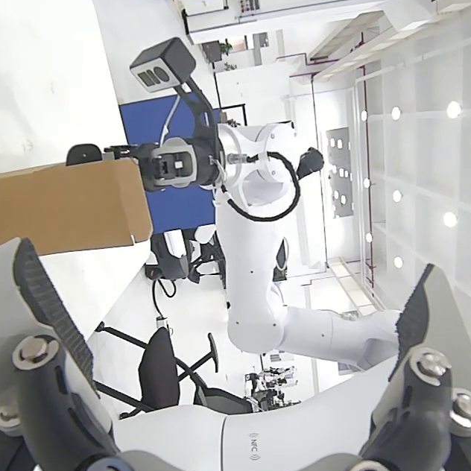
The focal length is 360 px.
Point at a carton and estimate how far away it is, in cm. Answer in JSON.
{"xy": [57, 212], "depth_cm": 34.1}
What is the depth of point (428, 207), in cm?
622.8
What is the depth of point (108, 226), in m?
0.35
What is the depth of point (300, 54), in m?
6.72
